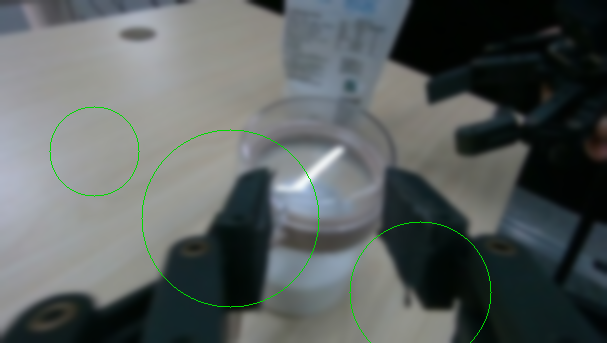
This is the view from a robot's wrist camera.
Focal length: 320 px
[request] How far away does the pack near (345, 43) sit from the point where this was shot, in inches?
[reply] About 11.2 inches.
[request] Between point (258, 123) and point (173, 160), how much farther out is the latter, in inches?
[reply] About 4.4 inches.
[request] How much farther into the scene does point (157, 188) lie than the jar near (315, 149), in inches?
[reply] About 3.0 inches.
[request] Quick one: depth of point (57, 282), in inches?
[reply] About 7.9 inches.
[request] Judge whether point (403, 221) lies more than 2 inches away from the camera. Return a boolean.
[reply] True
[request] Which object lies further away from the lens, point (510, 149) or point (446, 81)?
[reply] Point (510, 149).
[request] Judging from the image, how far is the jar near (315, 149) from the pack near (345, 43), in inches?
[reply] About 5.6 inches.
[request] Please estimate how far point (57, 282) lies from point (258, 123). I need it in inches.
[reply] About 6.5 inches.
